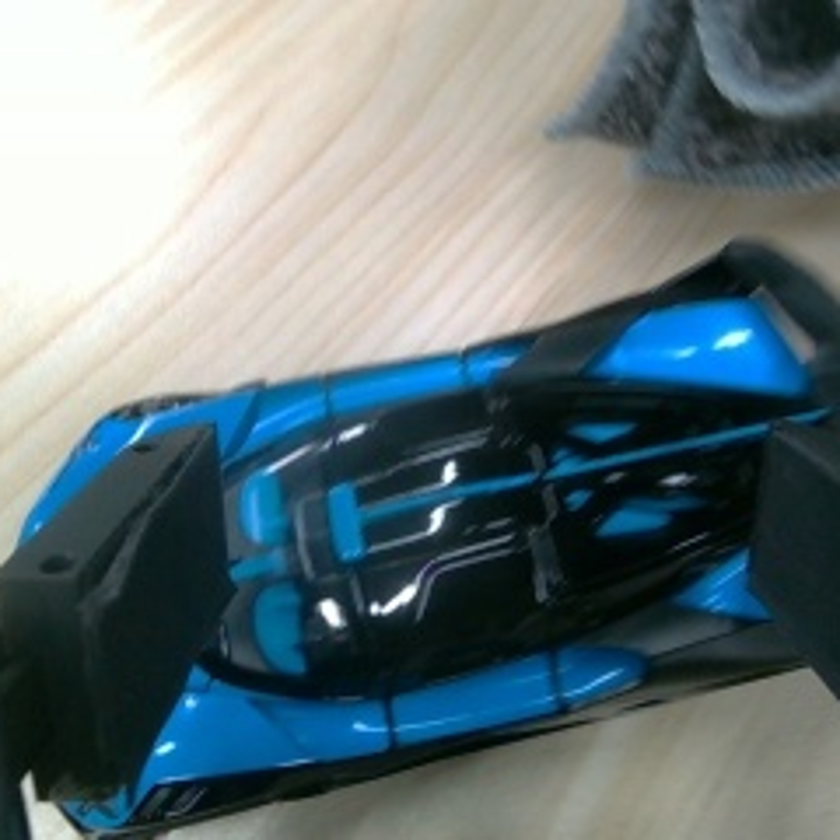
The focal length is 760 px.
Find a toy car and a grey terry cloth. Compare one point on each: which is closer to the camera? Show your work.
Toy car: at (488, 498), depth ≈ 11.1 cm
Grey terry cloth: at (771, 96), depth ≈ 14.0 cm
Depths: 11.1 < 14.0
Closer to the camera: toy car
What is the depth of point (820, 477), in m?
0.080
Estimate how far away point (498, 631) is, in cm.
10.8
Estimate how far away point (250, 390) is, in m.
0.132
